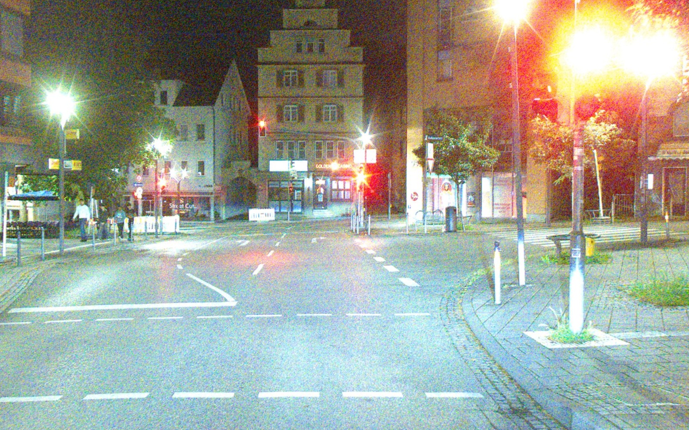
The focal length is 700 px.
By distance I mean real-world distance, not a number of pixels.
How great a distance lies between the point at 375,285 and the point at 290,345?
5.84 metres

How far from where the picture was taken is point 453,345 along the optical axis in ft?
25.8

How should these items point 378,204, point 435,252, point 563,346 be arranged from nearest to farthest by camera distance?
point 563,346
point 435,252
point 378,204

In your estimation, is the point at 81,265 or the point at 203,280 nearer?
the point at 203,280

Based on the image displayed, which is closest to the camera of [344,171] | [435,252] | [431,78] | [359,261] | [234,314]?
[234,314]

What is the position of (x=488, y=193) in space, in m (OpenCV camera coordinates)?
(9.59, -1.37, 47.20)

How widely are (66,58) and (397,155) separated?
124 feet

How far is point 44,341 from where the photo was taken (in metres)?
8.29

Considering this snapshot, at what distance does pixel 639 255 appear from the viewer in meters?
16.6

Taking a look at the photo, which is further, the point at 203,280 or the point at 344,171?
the point at 344,171

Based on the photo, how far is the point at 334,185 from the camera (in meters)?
64.7

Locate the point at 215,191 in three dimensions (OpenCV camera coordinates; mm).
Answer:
(-11411, -1976, 61783)

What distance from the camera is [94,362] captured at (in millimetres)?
7000

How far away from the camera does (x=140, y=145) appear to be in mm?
34332

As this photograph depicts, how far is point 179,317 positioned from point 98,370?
10.2 feet

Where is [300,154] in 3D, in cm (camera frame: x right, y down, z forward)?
(-395, -524, 6348)

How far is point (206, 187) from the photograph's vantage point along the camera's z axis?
61.8 metres

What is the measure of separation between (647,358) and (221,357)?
13.8 feet

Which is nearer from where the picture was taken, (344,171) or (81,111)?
(81,111)

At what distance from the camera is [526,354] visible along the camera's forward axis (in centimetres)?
732

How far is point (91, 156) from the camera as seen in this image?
3363cm

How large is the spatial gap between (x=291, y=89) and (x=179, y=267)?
151 feet

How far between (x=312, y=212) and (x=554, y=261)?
47.8 metres
